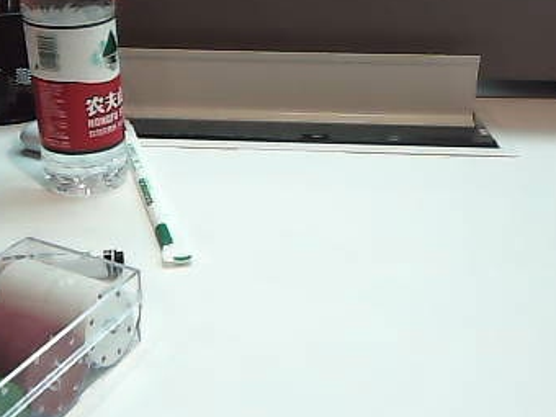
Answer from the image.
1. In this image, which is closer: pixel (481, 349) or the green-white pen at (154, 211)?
Pixel (481, 349)
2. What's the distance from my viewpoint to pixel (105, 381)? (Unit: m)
Around 0.356m
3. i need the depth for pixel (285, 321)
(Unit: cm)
Around 40.9cm
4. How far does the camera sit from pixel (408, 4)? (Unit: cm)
Around 71.8cm
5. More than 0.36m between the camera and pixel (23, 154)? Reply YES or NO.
YES
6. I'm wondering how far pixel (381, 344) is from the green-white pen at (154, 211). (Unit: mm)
Around 197mm
